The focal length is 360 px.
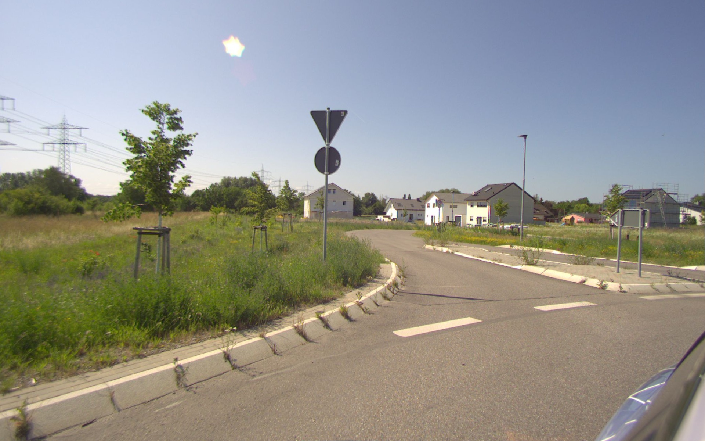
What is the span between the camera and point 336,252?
25.9 feet

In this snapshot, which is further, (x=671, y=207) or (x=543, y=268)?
(x=671, y=207)

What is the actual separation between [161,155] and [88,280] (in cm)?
471

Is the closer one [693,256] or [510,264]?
[510,264]

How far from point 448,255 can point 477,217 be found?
63676 millimetres

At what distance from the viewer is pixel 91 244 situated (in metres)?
17.6

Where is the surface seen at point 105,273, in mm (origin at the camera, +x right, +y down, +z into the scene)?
(-6991, 1604, 10515)

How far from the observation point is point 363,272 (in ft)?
25.6

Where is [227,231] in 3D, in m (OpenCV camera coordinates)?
(-9.49, 1.14, 28.66)

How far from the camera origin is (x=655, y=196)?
248ft

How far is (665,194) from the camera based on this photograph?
3012 inches

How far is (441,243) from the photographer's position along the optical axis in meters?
18.8

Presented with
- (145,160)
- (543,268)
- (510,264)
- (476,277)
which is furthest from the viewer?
(510,264)

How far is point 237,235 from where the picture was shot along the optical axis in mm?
28627

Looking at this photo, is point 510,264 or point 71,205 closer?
point 510,264

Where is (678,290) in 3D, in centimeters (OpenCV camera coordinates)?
(725, 157, 799)

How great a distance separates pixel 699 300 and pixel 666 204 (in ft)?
302

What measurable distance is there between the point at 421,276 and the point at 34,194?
60944 mm

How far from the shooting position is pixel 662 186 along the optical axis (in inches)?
3015

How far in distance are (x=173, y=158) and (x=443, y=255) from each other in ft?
34.5

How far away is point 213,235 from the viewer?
2583cm

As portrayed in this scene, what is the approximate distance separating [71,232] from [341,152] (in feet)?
80.3

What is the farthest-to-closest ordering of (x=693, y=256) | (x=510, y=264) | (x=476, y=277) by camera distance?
(x=693, y=256) → (x=510, y=264) → (x=476, y=277)
